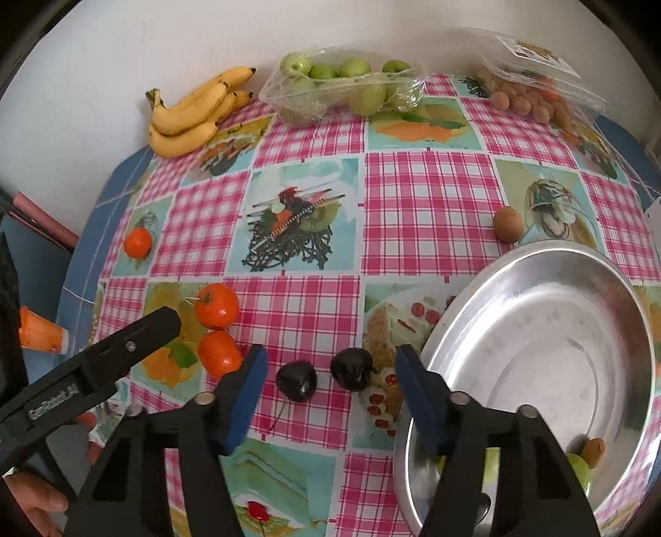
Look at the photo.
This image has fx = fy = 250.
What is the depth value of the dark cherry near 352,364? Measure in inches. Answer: 5.7 inches
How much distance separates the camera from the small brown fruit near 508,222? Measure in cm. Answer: 14.7 centimetres
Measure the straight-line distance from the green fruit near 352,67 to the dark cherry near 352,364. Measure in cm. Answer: 33.8 centimetres
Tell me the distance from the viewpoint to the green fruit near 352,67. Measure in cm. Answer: 23.6 centimetres
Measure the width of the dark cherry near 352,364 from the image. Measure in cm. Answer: 2.5 centimetres
